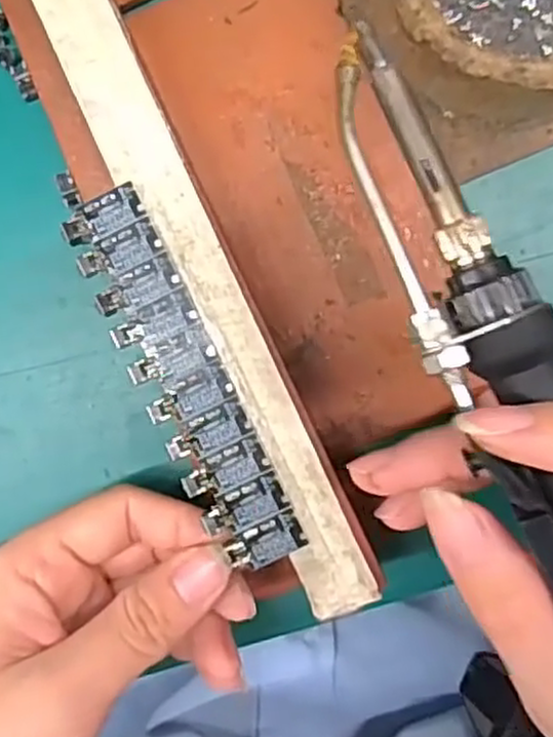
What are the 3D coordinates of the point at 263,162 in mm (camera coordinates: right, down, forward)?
(-5, -66, 234)

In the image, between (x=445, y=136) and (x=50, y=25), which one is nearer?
(x=50, y=25)

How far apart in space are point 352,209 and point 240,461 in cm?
8.7

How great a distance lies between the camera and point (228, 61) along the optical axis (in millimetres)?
232

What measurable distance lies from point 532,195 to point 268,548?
5.30 inches

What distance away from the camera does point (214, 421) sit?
8.17 inches

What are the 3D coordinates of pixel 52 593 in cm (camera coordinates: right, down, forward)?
(-6.2, 6.1, 20.9)

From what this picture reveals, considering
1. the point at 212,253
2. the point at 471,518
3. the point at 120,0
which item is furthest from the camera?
the point at 120,0

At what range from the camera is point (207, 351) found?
206 mm

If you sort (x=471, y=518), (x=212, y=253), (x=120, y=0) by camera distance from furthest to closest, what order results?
(x=120, y=0), (x=212, y=253), (x=471, y=518)

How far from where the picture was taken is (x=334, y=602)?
21.2 centimetres

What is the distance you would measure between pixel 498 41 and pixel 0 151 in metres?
0.165

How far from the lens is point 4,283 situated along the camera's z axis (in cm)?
24.6

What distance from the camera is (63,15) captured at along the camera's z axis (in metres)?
0.200

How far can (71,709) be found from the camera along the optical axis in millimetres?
191

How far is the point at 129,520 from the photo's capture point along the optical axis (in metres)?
0.219

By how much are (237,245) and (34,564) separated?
110 mm

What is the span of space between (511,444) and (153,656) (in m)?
0.106

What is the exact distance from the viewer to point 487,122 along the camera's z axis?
0.236 meters

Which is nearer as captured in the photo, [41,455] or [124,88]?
[124,88]

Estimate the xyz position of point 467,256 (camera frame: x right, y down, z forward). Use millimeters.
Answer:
(44, -27, 180)

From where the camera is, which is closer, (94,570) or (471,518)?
(471,518)

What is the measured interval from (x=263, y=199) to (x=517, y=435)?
0.112m
